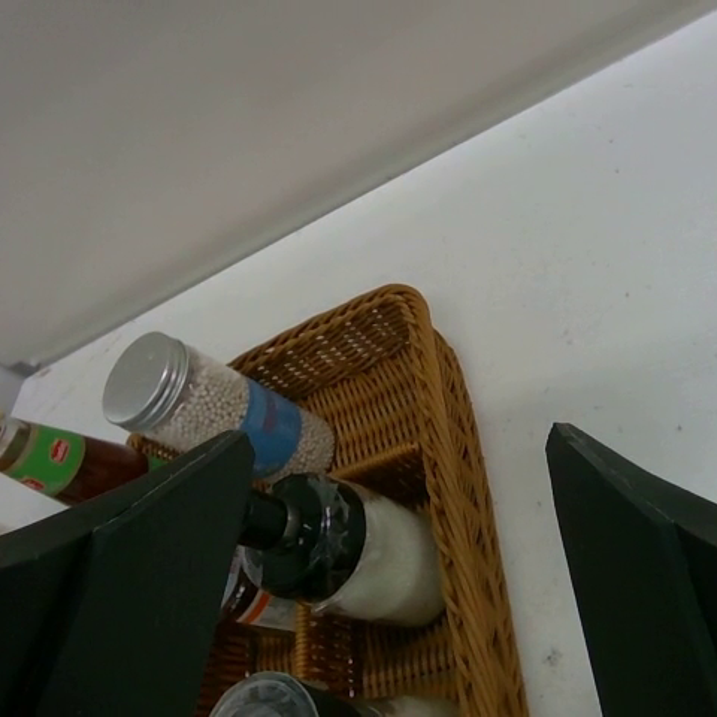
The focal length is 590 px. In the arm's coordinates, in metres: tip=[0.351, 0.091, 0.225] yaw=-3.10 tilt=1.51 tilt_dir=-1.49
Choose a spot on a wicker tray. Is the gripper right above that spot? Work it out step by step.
Wicker tray: at (366, 365)
Going straight down, the gripper lands at: (629, 604)
Offset right in the image ~ -0.150 m
Offset up in the image ~ 0.186 m
Image right, in the arm's axes = (cos(yaw), sin(yaw)) = (cos(-3.10), sin(-3.10)) = (-0.999, -0.042)
Image up, in the arm's axes = (-sin(yaw), cos(yaw)) = (0.042, -0.999)
Move = offset right * image right + offset up * image up = -0.150 * (-0.999, -0.042) + 0.186 * (0.042, -0.999) = (0.158, -0.180) m
Goal = tip + move = (0.351, 0.091) + (0.158, -0.180) = (0.509, -0.089) m
Distance to move = sqrt(0.158**2 + (-0.180)**2) = 0.240 m
Lined up (within 0.02 m)? 0.240 >= 0.02, so no
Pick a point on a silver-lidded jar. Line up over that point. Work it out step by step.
Silver-lidded jar: at (171, 395)
Going straight down, the gripper lands at: (629, 604)
Offset right in the image ~ -0.183 m
Offset up in the image ~ 0.102 m
Image right, in the arm's axes = (cos(yaw), sin(yaw)) = (cos(-3.10), sin(-3.10)) = (-0.999, -0.042)
Image up, in the arm's axes = (-sin(yaw), cos(yaw)) = (0.042, -0.999)
Move = offset right * image right + offset up * image up = -0.183 * (-0.999, -0.042) + 0.102 * (0.042, -0.999) = (0.187, -0.094) m
Goal = tip + move = (0.351, 0.091) + (0.187, -0.094) = (0.538, -0.003) m
Distance to move = sqrt(0.187**2 + (-0.094)**2) = 0.209 m
Lined up to begin with (within 0.02 m)? 0.209 >= 0.02, so no
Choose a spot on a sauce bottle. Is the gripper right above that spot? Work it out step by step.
Sauce bottle: at (72, 466)
Going straight down, the gripper lands at: (629, 604)
Offset right in the image ~ -0.284 m
Offset up in the image ~ 0.089 m
Image right, in the arm's axes = (cos(yaw), sin(yaw)) = (cos(-3.10), sin(-3.10)) = (-0.999, -0.042)
Image up, in the arm's axes = (-sin(yaw), cos(yaw)) = (0.042, -0.999)
Move = offset right * image right + offset up * image up = -0.284 * (-0.999, -0.042) + 0.089 * (0.042, -0.999) = (0.287, -0.077) m
Goal = tip + move = (0.351, 0.091) + (0.287, -0.077) = (0.638, 0.014) m
Distance to move = sqrt(0.287**2 + (-0.077)**2) = 0.297 m
Lined up (within 0.02 m)? 0.297 >= 0.02, so no
